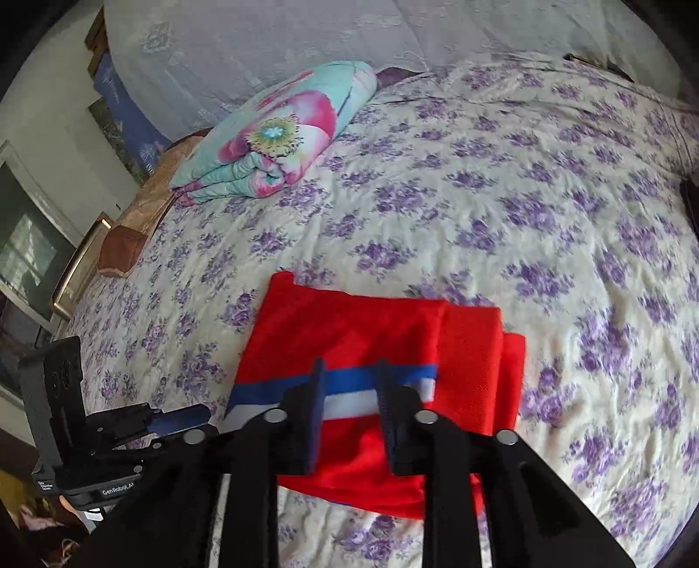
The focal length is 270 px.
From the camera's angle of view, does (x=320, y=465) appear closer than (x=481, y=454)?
No

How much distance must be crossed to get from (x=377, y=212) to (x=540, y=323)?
0.22 meters

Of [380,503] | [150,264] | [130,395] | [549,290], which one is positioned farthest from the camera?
[150,264]

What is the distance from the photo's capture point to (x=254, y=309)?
0.30 meters

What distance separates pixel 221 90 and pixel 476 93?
30.05 inches

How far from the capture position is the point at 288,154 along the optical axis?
0.36 metres

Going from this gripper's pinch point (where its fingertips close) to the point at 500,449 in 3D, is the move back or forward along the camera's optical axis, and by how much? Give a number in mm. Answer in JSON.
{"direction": "back", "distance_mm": 71}

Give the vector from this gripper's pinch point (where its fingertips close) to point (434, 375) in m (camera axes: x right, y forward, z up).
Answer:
(0.046, 0.014, -0.008)

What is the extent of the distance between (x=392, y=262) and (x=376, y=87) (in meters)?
0.55

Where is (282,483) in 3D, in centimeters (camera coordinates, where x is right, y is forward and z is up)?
(-5.3, 16.8, -14.4)

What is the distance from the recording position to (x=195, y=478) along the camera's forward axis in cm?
4.8

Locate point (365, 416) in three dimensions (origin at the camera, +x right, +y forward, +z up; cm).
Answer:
(0.9, 15.9, -7.5)

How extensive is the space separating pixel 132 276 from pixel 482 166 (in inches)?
28.87

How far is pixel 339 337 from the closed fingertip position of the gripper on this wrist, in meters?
0.06

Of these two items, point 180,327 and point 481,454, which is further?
point 180,327

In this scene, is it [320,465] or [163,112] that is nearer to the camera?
[320,465]

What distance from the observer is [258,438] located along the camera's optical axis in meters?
0.07

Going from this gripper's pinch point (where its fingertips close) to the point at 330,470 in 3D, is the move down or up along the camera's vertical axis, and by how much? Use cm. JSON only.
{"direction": "down", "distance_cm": 7.4}

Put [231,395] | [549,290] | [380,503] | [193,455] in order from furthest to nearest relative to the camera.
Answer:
[231,395]
[549,290]
[380,503]
[193,455]

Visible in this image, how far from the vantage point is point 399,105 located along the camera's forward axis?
18.06 inches

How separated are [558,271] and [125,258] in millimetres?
853

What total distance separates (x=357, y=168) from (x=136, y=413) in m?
0.42

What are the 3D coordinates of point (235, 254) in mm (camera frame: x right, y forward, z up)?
(-164, 352, 60)

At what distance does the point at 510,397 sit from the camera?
0.15m

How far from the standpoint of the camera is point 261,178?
39.6 cm

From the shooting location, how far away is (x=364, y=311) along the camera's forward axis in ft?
0.60

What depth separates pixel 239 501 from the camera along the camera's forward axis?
43 mm
